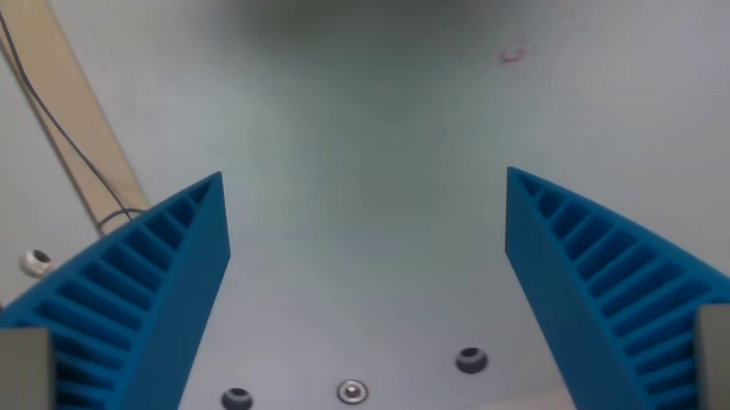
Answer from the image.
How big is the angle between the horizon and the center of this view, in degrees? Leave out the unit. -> 64
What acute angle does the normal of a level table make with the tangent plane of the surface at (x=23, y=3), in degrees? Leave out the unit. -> 89
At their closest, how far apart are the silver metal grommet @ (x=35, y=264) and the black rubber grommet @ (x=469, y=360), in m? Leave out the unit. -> 0.22
